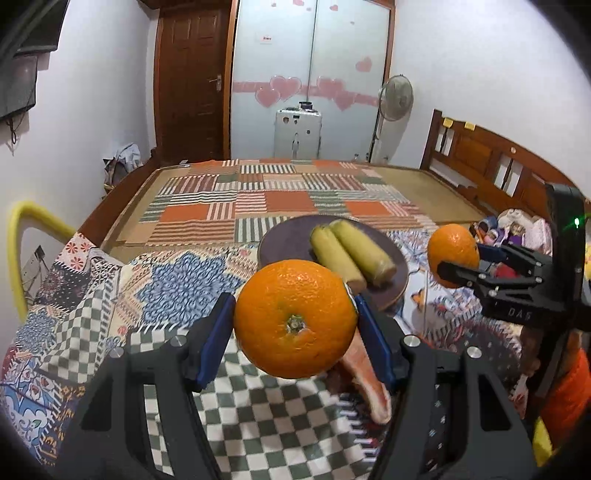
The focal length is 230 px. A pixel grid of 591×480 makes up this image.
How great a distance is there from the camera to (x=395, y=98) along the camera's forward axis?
1418 mm

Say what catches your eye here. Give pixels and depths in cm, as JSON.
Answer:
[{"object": "plate", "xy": [284, 236], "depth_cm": 31.9}, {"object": "pink-red wedge", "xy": [369, 384], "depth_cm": 13.9}, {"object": "checked cloth", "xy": [259, 417], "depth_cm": 13.8}]

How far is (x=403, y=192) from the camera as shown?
106.8cm

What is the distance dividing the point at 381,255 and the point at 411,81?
6.799 ft

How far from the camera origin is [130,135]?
1.635 m

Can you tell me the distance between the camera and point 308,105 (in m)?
1.624

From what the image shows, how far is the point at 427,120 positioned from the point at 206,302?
1.946m

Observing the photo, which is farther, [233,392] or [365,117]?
[365,117]

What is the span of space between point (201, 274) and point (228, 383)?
15.1 centimetres

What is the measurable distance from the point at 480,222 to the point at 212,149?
2.614 metres

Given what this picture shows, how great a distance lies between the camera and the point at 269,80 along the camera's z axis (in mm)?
1640

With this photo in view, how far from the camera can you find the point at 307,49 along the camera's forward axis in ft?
4.920

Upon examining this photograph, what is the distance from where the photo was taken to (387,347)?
68 millimetres

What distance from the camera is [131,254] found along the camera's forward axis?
1.764 ft

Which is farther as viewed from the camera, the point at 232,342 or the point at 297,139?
the point at 297,139

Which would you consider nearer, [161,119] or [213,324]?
[213,324]

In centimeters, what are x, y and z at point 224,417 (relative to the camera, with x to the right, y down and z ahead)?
(-5.8, 14.5, 13.3)

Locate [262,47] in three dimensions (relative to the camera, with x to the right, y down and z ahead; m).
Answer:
(-0.295, -1.647, 1.434)
